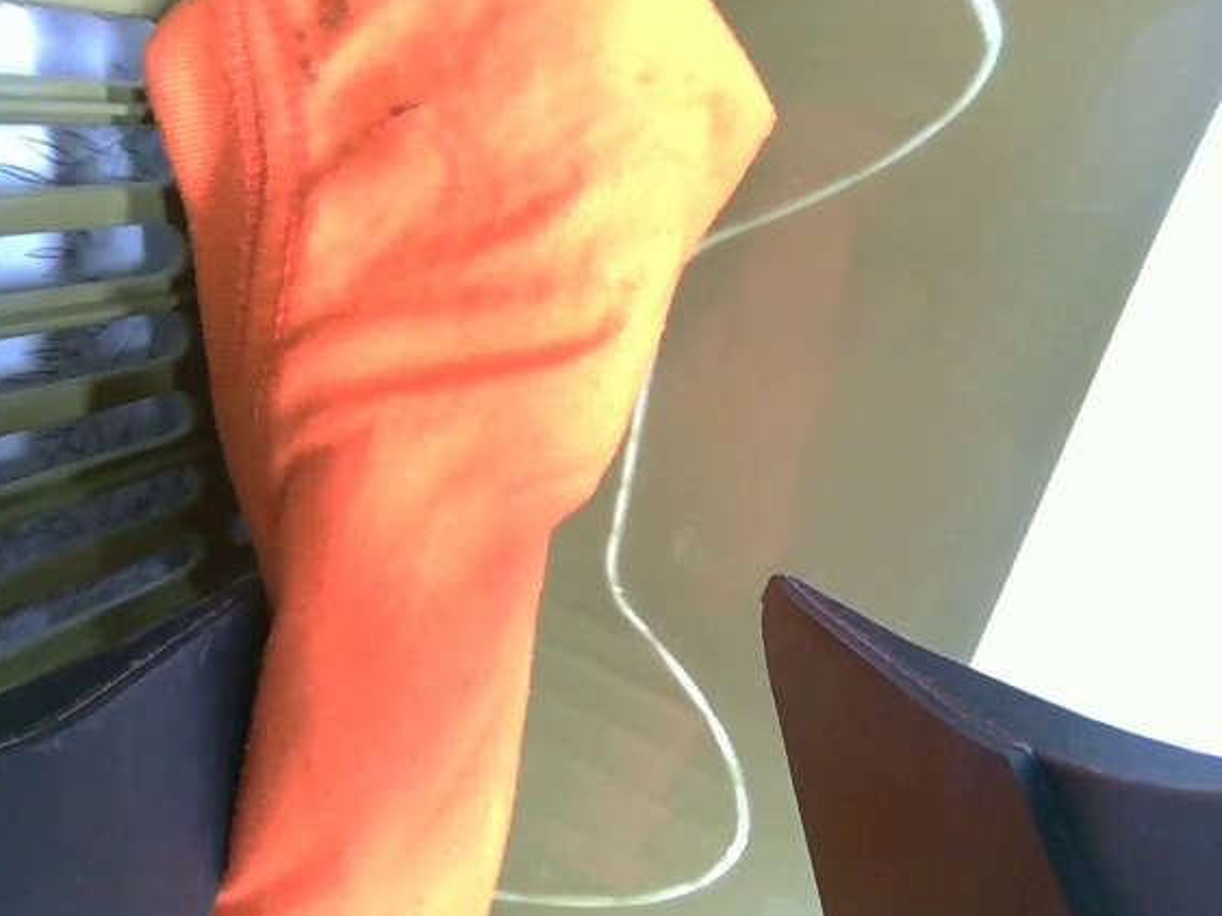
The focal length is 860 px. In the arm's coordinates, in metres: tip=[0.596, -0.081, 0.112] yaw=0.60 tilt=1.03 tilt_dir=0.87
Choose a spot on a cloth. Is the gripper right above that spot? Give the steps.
Cloth: pixel (456, 168)
Spot straight below the gripper: (221, 464)
Error right in the image ≈ 0.016 m
Error up in the image ≈ 0.067 m
Image right, in the arm's axes = (cos(yaw), sin(yaw)) = (cos(0.60), sin(0.60)) = (0.825, 0.565)
Image up, in the arm's axes = (-sin(yaw), cos(yaw)) = (-0.565, 0.825)
Move = error right · image right + error up · image up = 0.016 · (0.825, 0.565) + 0.067 · (-0.565, 0.825) = (-0.025, 0.064) m
Goal = tip + move = (0.596, -0.081) + (-0.025, 0.064) = (0.571, -0.017) m
Length of the move = √((-0.025)² + 0.064²) = 0.069 m
Lined up (within 0.02 m)? 0.069 ≥ 0.02, so no
